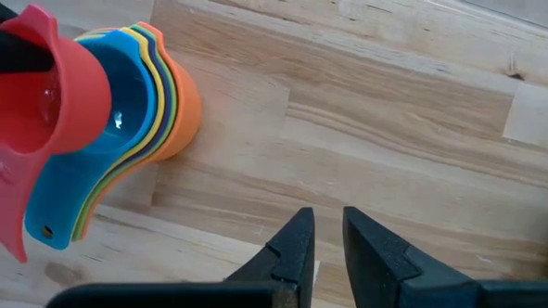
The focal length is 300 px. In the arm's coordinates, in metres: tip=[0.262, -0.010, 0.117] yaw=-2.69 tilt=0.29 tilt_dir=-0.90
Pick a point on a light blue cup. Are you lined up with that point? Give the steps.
Light blue cup: pixel (72, 172)
Where the gripper would land: (326, 177)
Error right in the image: about -0.151 m
Error up in the image: about 0.010 m
Image right, in the arm's axes = (cos(yaw), sin(yaw)) = (cos(-2.69), sin(-2.69)) = (-0.900, -0.436)
Image up, in the arm's axes = (-sin(yaw), cos(yaw)) = (0.436, -0.900)
Move = error right * image right + error up * image up = -0.151 * (-0.900, -0.436) + 0.010 * (0.436, -0.900) = (0.140, 0.057) m
New position = tip + move = (0.262, -0.010) + (0.140, 0.057) = (0.402, 0.047) m
Distance to move = sqrt(0.140^2 + 0.057^2) = 0.151 m
Lined up (within 0.02 m)? 0.151 >= 0.02, so no
